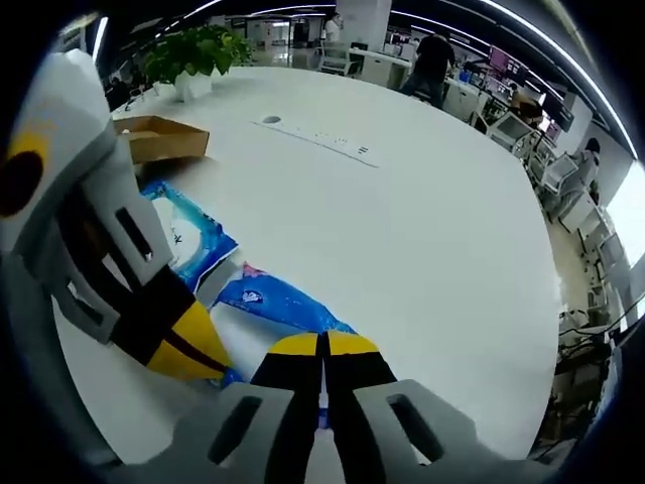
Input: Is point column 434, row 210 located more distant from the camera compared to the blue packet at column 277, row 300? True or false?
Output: true
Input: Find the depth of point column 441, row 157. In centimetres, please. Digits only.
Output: 37.2
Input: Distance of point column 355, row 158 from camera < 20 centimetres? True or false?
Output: false
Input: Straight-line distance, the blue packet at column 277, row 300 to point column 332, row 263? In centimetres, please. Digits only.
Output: 8.6
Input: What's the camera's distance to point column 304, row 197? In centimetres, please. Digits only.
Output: 26.5
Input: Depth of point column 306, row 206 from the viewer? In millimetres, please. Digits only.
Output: 255
